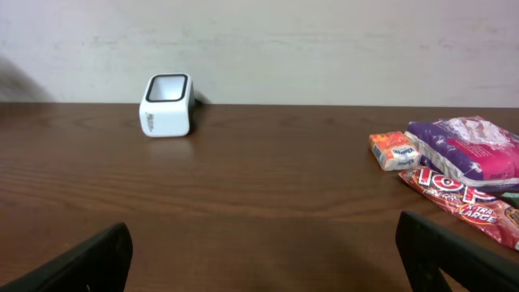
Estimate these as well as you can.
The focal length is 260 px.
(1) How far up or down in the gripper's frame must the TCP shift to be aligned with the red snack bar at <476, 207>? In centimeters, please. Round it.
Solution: 12 centimeters down
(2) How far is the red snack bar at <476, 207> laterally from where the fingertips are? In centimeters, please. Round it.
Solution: 25 centimeters to the right
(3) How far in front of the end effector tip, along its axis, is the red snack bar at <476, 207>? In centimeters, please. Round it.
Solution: 18 centimeters
